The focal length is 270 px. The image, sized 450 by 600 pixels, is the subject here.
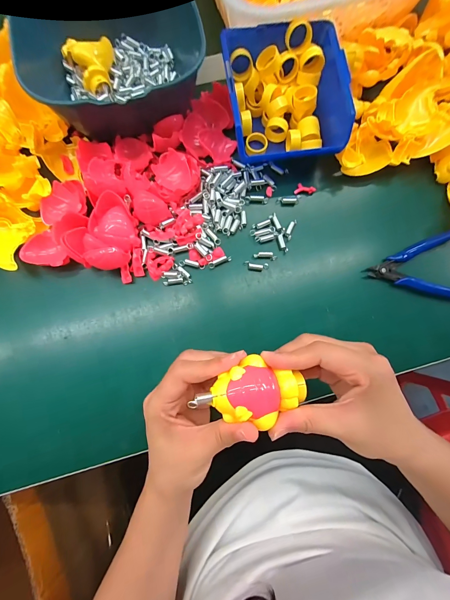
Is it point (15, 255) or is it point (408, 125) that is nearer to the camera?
point (15, 255)

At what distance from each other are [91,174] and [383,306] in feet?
1.08

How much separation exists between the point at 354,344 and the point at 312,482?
19.5cm

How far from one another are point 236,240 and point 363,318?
16.2cm

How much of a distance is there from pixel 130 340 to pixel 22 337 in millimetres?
111

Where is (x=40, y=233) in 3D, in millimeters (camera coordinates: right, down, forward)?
(-193, -69, 282)

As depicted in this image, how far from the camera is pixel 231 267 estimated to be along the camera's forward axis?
0.30 m

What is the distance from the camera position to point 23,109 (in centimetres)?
29.5

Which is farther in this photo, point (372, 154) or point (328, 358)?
point (372, 154)

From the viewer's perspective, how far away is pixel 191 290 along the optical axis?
29.4 centimetres

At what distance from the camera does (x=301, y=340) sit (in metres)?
0.20

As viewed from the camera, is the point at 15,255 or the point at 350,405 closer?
the point at 350,405

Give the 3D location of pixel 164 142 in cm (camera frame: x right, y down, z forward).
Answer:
(-6.5, -17.2, 29.3)

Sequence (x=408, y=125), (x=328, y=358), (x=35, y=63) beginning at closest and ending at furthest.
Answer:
1. (x=328, y=358)
2. (x=35, y=63)
3. (x=408, y=125)

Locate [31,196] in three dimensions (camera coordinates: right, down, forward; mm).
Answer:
(-194, -104, 269)

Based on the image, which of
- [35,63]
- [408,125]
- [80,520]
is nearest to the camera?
[35,63]

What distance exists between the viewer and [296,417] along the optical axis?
0.19m

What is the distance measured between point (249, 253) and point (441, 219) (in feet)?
0.73

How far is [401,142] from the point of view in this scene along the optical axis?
0.30 m

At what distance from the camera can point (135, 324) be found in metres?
0.29

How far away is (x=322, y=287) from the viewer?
11.70 inches

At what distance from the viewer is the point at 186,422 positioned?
20.2 centimetres

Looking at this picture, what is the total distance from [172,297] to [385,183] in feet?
0.95
